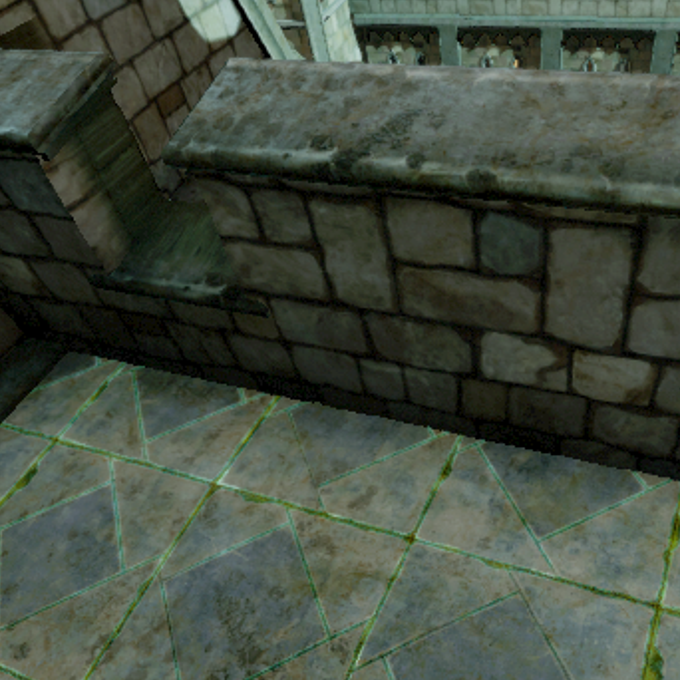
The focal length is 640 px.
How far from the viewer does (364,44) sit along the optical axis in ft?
74.3

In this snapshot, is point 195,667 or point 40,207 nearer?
point 195,667

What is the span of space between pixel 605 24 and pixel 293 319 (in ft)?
61.5

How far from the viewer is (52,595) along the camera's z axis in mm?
3369

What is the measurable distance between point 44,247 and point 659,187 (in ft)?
10.9

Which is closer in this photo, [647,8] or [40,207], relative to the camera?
[40,207]

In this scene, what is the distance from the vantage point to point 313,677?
2.74 metres

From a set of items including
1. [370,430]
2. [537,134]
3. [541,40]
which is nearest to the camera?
[537,134]

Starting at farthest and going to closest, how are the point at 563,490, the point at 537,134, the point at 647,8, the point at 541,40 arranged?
the point at 541,40 → the point at 647,8 → the point at 563,490 → the point at 537,134

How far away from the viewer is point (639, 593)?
2641 mm

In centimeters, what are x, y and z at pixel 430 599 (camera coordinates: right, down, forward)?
(43, 123, 286)

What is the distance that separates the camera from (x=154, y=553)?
3412 millimetres

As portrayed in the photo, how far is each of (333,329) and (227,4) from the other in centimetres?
431

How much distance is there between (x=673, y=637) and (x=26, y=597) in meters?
3.16

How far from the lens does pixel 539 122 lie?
2.43 metres

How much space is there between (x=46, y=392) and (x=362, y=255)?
2.70m

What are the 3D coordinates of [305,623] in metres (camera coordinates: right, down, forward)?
(-0.16, 1.35, 2.93)

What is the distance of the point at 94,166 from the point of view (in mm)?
3720

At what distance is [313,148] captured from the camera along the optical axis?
270cm

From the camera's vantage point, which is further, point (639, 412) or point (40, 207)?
point (40, 207)

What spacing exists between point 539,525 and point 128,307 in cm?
269

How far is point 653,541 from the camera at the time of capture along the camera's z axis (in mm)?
2798

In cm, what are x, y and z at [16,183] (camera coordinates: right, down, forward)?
(-161, -76, 365)
